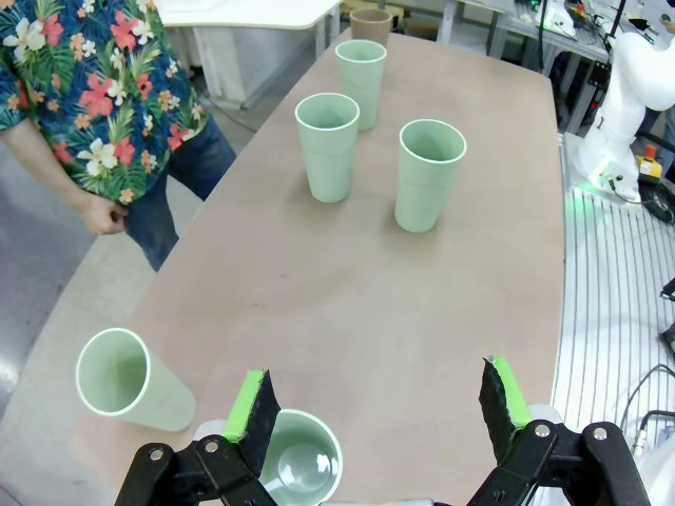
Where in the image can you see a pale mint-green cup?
[301,462]

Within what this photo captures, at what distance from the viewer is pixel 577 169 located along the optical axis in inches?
33.95

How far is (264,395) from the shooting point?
12.4 cm

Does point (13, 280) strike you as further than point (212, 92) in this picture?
No

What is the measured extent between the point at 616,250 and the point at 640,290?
0.11m

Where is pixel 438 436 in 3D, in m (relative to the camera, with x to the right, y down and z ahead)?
(0.121, 0.218, 0.425)

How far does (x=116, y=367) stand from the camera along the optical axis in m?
0.35

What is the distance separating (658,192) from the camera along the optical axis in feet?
2.71

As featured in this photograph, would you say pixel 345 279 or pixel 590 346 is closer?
pixel 345 279

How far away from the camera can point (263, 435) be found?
0.379ft

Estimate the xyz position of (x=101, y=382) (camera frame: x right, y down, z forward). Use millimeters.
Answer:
(-249, 129, 335)

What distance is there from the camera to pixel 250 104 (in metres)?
2.29

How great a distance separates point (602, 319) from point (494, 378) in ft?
2.38

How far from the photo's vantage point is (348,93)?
646 millimetres

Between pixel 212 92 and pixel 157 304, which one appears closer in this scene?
pixel 157 304

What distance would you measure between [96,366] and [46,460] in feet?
4.85

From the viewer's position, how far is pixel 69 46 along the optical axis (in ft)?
1.50

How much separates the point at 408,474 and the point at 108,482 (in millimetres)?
391
